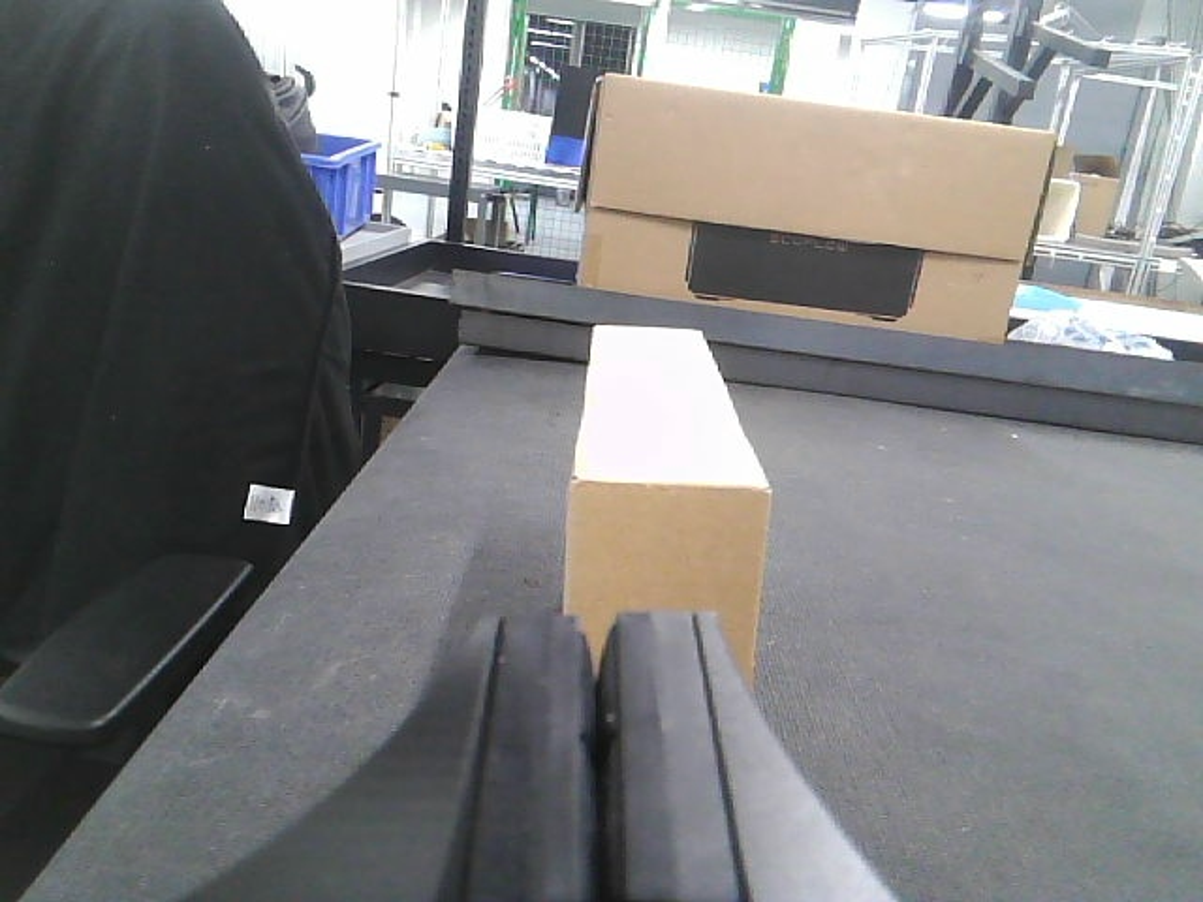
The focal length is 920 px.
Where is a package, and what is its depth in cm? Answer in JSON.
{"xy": [668, 510], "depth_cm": 23.1}
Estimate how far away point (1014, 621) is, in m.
0.508
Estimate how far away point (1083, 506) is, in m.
0.712
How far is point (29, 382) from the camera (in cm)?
75.7
